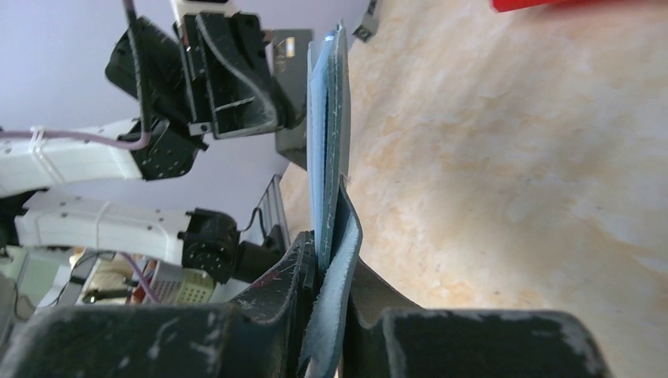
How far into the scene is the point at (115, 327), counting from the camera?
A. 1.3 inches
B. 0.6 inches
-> A.
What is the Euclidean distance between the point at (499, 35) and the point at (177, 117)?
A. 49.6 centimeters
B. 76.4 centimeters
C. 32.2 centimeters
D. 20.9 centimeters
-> C.
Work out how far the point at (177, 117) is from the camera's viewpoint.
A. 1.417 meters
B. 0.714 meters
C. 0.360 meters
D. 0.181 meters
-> C.
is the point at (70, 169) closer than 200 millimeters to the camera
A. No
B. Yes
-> A.
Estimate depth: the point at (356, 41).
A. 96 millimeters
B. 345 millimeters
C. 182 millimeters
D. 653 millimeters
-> D.
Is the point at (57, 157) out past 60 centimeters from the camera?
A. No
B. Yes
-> A.
